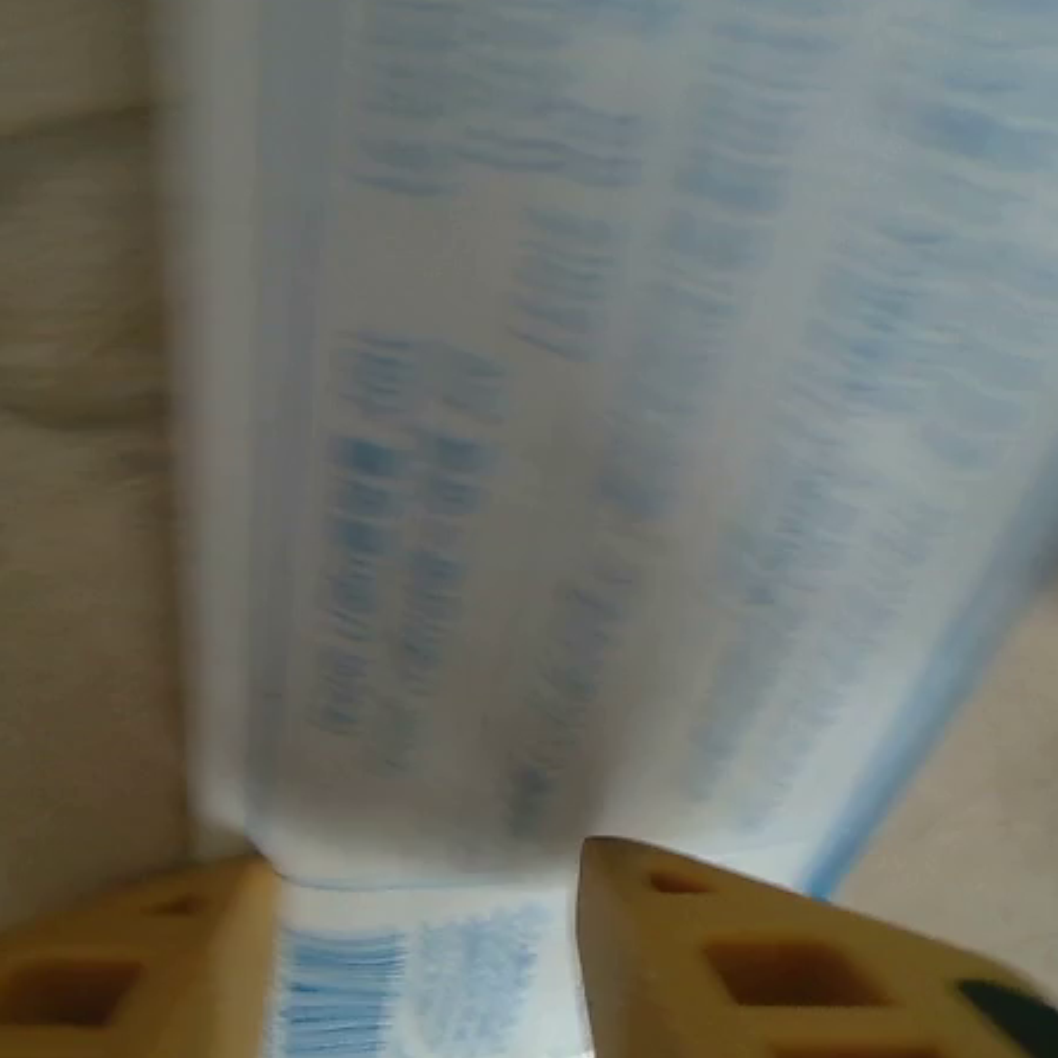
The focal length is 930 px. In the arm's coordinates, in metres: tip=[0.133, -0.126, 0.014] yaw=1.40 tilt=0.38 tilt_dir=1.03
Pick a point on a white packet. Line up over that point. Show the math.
White packet: pixel (604, 457)
Spot straight below the gripper: (398, 849)
Gap right in the picture ≈ 0.018 m
Gap up in the picture ≈ 0.044 m
Picture right, in the arm's axes = (cos(yaw), sin(yaw)) = (cos(1.40), sin(1.40)) = (0.170, 0.985)
Picture up, in the arm's axes = (-sin(yaw), cos(yaw)) = (-0.985, 0.170)
Move = gap right · picture right + gap up · picture up = 0.018 · (0.170, 0.985) + 0.044 · (-0.985, 0.170) = (-0.040, 0.025) m
New position = tip + move = (0.133, -0.126) + (-0.040, 0.025) = (0.093, -0.101) m
Length of the move = √((-0.040)² + 0.025²) = 0.047 m
Lined up to begin with (within 0.02 m)? 0.047 ≥ 0.02, so no
